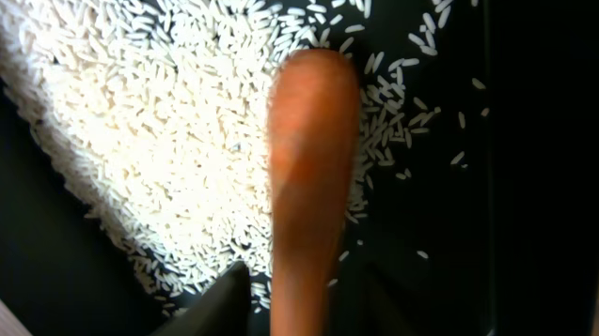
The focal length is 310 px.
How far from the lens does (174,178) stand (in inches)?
4.81

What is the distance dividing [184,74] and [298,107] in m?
0.043

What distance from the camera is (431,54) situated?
4.10 inches

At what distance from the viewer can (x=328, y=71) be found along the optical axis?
0.094m

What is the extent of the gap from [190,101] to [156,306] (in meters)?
0.107

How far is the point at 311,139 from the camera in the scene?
9.6 cm

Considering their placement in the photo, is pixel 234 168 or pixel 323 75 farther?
pixel 234 168

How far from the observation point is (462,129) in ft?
0.376

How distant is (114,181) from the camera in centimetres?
12.2

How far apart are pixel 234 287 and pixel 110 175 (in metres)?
0.079

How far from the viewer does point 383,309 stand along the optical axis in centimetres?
6.4

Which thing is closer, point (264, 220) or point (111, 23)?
point (111, 23)

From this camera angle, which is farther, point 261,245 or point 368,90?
point 261,245

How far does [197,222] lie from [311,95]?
0.075 meters

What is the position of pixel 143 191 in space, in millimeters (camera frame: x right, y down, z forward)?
(-64, 10, 125)

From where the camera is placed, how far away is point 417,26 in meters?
0.100

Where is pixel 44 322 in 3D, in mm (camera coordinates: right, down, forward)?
(-92, 56, 109)

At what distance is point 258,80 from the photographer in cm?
10.7

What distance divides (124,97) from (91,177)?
38 mm

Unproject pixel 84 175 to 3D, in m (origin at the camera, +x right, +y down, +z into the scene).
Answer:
(-0.086, 0.003, 0.121)

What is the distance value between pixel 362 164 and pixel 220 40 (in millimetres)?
68
